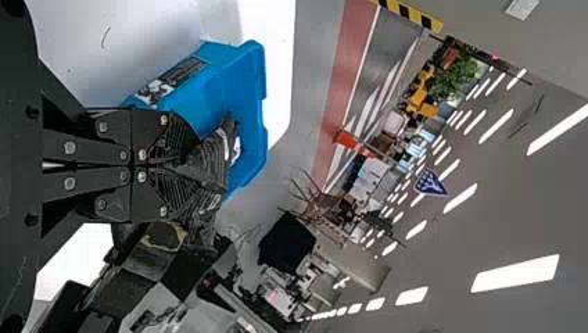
For this image, determine the depth of the orange cone. Measure in m.

5.01 m.

For this image, determine the depth of the blue sign. Measure in m.

4.49 m.

I'm curious how wide the blue sign is. Measure in m.

0.36 m.

